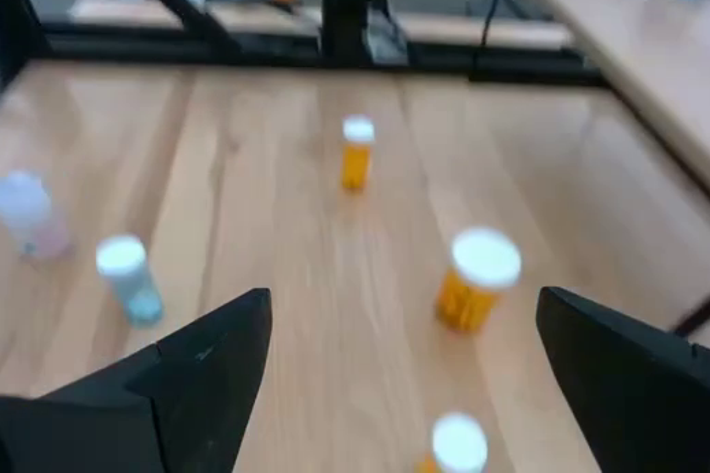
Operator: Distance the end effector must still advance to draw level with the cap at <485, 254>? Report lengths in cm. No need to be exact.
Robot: The approach depth from the fingertips to the cap at <485, 254> is about 16 cm.
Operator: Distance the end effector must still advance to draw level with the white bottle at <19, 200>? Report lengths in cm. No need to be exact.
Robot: The approach depth from the fingertips to the white bottle at <19, 200> is about 18 cm.
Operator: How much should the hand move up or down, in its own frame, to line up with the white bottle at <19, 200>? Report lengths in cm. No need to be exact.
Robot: For the arm to point straight at the white bottle at <19, 200>, its up/down shift in the end effector's frame is 3 cm down.
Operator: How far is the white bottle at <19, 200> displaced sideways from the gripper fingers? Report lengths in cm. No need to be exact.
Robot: For the fingers to line up with the white bottle at <19, 200>, the hand should shift 23 cm to the left.
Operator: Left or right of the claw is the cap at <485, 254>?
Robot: To line up with the cap at <485, 254>, the gripper must shift right.
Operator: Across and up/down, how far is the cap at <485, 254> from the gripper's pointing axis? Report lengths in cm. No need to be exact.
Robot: The in-plane displacement from the gripper axis to the cap at <485, 254> amounts to 7 cm to the right and 6 cm down.
